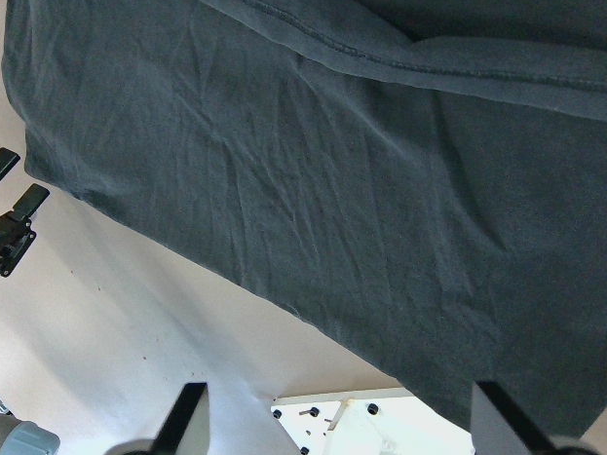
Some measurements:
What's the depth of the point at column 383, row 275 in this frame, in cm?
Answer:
Along the camera's viewing axis, the point at column 383, row 275 is 33.3 cm out.
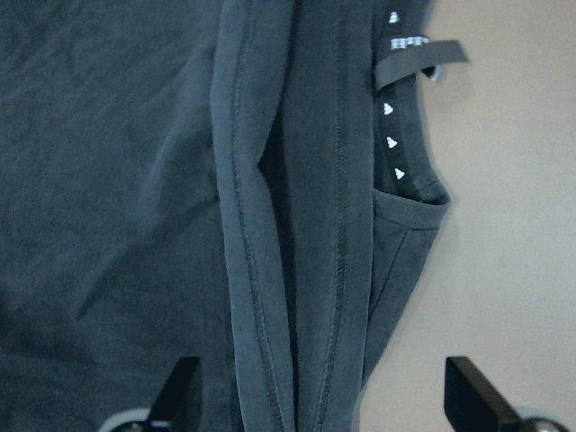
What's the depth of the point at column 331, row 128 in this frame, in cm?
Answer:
Along the camera's viewing axis, the point at column 331, row 128 is 27.0 cm out.
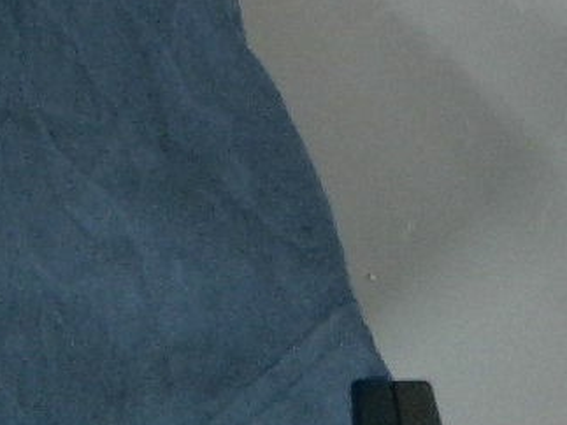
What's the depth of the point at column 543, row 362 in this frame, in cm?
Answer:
Along the camera's viewing axis, the point at column 543, row 362 is 27.6 cm out.
